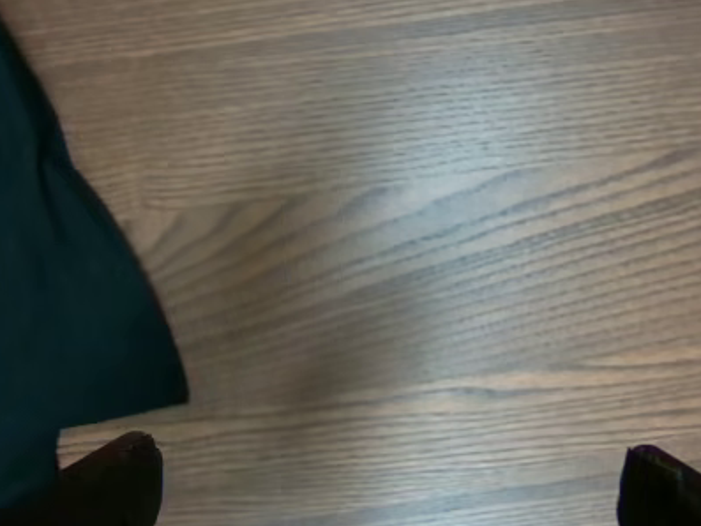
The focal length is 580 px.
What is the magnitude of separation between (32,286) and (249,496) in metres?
0.173

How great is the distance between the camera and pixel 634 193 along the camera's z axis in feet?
1.082

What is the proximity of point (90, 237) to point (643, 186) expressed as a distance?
1.056 ft

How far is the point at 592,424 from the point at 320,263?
7.60 inches

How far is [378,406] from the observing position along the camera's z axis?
344 millimetres

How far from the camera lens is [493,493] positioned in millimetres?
346

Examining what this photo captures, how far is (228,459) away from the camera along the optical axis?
0.349 metres

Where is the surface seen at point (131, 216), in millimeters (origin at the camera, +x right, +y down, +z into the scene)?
(-125, -27, 340)

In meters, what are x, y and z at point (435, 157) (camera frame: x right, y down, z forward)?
(0.050, -0.061, 0.332)

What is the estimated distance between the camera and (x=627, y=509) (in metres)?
0.090

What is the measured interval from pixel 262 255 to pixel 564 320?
18.4cm

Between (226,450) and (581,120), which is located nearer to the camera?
(581,120)

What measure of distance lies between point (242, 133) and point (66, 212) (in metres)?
0.107

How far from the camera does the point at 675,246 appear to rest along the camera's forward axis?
0.331 metres

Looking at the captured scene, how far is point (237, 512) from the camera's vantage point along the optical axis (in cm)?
35.1

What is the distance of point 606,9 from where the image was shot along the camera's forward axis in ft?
1.057

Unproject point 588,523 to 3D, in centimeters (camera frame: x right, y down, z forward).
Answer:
(14.9, 16.3, 34.6)

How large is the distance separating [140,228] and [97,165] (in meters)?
0.043

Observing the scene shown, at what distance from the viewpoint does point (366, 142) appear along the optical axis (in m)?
0.333
